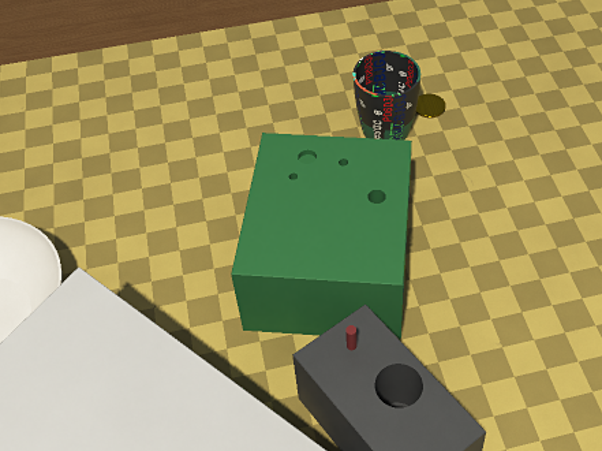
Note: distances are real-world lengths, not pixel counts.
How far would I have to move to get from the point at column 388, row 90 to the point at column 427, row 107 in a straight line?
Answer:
approx. 3.5 centimeters
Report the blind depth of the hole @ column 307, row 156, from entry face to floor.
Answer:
approx. 0.4 centimeters
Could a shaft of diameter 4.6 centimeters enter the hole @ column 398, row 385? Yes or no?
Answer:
no
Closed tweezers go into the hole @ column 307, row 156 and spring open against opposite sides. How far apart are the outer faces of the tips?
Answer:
approx. 1.2 centimeters
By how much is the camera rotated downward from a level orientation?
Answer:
approx. 52°
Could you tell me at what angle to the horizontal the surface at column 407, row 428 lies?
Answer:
approx. 0°
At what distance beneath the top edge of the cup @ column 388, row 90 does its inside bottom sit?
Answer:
approx. 4.6 centimeters
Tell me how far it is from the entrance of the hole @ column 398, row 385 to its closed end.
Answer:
approx. 4.4 centimeters
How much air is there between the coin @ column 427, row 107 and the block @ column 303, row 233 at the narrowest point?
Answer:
approx. 8.0 centimeters
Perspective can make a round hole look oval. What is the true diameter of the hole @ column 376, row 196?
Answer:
approx. 1.1 centimeters
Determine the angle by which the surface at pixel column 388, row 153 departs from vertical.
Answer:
approx. 90°
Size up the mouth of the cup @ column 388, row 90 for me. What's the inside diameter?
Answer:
approx. 4.4 centimeters
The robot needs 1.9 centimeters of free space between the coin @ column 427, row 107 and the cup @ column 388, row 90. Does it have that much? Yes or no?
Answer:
no
